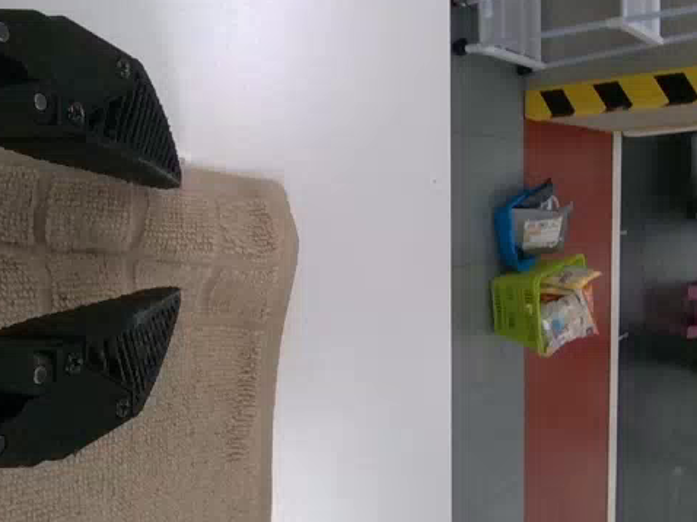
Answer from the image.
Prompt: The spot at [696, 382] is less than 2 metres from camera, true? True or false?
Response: False

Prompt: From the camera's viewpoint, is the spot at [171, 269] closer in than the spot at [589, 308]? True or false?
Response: True

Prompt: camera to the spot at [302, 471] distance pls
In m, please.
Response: 0.28

